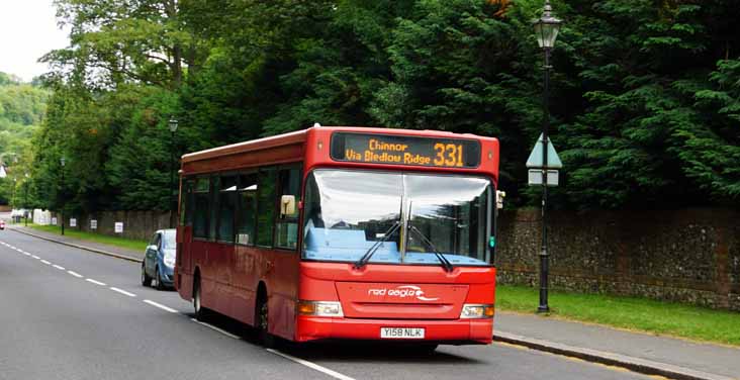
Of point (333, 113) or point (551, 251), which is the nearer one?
point (551, 251)

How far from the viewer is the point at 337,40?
1789 inches

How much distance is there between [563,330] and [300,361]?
6090 millimetres

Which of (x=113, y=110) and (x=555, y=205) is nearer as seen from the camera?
(x=555, y=205)

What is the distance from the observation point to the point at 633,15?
973 inches

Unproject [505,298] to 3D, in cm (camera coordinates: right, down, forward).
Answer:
(292, 234, 2569)

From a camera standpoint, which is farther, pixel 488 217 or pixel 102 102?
pixel 102 102

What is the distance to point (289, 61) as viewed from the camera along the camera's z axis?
5134 centimetres

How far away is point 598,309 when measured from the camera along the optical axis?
22281 millimetres

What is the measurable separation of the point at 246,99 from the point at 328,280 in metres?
42.6

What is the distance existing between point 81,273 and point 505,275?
14340 millimetres

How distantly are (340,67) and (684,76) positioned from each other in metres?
21.5

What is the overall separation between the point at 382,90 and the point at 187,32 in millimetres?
31352

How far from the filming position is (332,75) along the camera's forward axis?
42.7 meters

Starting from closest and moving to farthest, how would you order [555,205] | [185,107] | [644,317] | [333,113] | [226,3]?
1. [644,317]
2. [555,205]
3. [333,113]
4. [226,3]
5. [185,107]

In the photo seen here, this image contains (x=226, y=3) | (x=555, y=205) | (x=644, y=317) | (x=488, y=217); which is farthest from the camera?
(x=226, y=3)

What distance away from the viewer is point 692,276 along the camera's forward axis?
23.7 m

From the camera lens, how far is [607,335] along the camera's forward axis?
58.2 ft

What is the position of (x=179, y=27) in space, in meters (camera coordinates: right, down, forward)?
(-10.60, -9.02, 66.44)

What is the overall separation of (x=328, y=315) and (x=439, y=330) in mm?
1314

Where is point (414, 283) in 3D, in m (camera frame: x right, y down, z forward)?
(0.51, 1.07, 13.62)

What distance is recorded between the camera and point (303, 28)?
162ft

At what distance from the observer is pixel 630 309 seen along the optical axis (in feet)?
73.4
